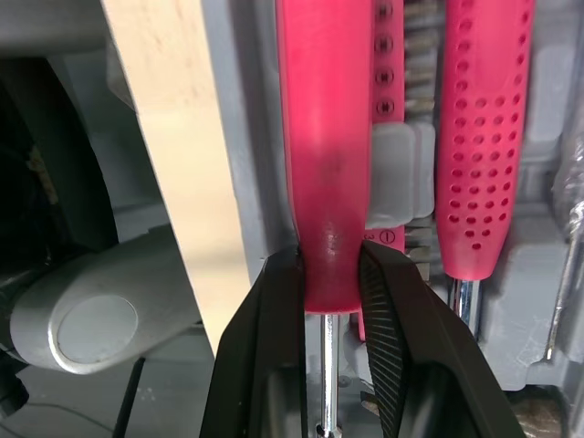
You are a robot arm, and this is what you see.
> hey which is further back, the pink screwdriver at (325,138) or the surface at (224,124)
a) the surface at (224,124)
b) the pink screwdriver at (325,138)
a
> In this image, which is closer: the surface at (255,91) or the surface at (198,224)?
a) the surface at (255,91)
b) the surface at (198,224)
a
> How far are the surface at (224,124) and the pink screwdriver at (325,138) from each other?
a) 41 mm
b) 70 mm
a
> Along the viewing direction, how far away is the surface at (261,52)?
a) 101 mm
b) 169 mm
a
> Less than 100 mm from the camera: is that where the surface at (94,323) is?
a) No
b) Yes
a
